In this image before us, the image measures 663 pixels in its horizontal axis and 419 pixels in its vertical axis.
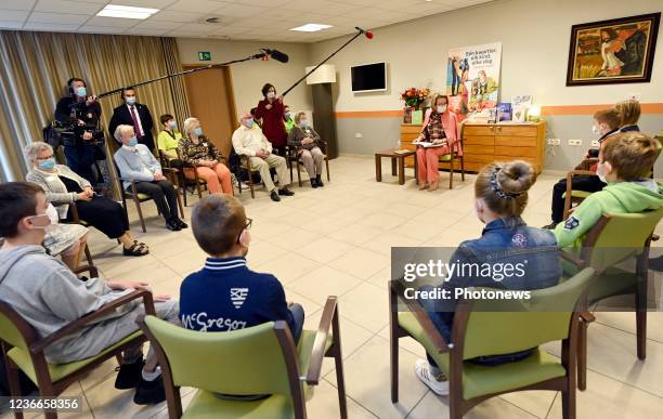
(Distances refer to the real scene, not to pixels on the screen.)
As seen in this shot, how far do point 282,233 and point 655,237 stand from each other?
288 cm

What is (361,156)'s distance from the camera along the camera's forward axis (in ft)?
25.2

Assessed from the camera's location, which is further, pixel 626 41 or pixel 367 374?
pixel 626 41

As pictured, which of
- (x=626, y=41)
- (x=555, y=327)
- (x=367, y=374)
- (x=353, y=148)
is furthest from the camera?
(x=353, y=148)

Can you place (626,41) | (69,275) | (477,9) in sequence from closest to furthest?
(69,275), (626,41), (477,9)

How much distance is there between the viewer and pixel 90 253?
334cm

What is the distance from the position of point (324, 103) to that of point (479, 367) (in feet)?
22.7

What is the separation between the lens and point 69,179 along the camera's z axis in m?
3.22

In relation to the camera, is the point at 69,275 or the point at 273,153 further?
the point at 273,153

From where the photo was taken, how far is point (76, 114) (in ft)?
15.5

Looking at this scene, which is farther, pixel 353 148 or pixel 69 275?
pixel 353 148

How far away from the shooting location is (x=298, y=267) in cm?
297

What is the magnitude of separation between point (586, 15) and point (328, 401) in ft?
17.6

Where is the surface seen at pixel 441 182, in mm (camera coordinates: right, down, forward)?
(1563, -385, 5297)

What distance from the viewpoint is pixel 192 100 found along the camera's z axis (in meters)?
6.31

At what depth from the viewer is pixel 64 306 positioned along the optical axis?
4.26 ft

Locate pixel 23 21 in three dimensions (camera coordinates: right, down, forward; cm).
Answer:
(-339, -208, 410)

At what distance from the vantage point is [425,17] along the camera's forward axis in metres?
5.96

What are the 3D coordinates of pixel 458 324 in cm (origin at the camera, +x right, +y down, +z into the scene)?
(36, 33, 107)

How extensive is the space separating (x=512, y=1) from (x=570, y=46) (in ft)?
3.27

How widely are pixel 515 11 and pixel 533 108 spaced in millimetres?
1346

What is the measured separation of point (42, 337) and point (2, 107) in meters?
4.82

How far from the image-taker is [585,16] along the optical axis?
4.57 m
